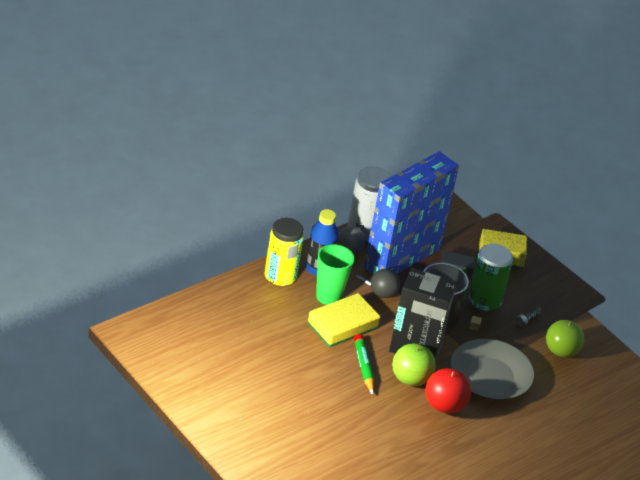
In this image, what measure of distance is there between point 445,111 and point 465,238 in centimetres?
153.4

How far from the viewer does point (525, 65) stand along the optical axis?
18.469ft

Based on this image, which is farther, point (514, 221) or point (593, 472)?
point (514, 221)

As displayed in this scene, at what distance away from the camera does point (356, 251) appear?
381.2 cm

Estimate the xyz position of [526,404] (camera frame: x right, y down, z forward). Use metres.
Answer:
(0.379, 0.302, 3.590)

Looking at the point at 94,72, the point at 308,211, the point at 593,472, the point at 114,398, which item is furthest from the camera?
the point at 94,72

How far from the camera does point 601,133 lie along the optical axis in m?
5.430

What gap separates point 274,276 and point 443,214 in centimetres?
35.9

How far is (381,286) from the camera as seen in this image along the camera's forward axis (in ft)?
12.207

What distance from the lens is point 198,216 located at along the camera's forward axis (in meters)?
4.943

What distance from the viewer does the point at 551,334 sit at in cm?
367.0

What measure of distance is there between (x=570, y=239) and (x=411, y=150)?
50.7 cm

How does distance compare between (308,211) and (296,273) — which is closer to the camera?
(296,273)

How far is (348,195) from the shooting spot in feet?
16.677

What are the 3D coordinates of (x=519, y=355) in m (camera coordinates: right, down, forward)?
(0.373, 0.216, 3.659)

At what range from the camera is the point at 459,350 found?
3646mm

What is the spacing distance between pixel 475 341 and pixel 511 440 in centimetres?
23.5
